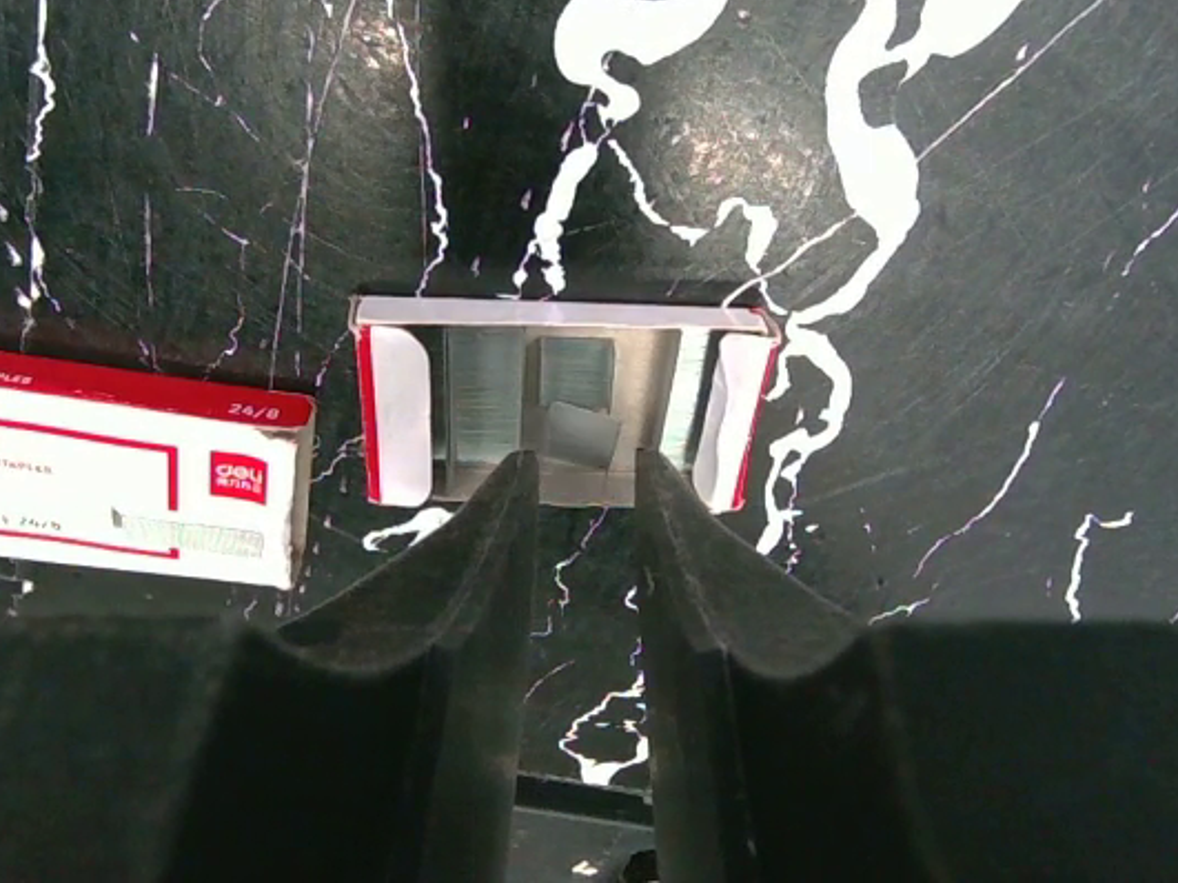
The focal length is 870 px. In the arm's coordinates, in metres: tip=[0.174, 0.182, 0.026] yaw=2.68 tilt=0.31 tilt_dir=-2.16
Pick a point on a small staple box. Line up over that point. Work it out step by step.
Small staple box: at (38, 460)
Where the gripper would land: (583, 441)
Offset right in the image ≈ -0.092 m
Offset up in the image ≈ 0.005 m (as if seen from straight overhead; perspective puts the point's pixel below the landing spot)
Image right, in the arm's axes = (cos(yaw), sin(yaw)) = (cos(2.68), sin(2.68)) = (-0.895, 0.445)
Image up, in the arm's axes = (-sin(yaw), cos(yaw)) = (-0.445, -0.895)
Move = offset right × image right + offset up × image up = -0.092 × (-0.895, 0.445) + 0.005 × (-0.445, -0.895) = (0.080, -0.045) m
Target = tip + move = (0.174, 0.182) + (0.080, -0.045) = (0.254, 0.137) m
Length of the move = √(0.080² + (-0.045)²) = 0.092 m
Lined up before the move (within 0.02 m)? 0.092 ≥ 0.02, so no
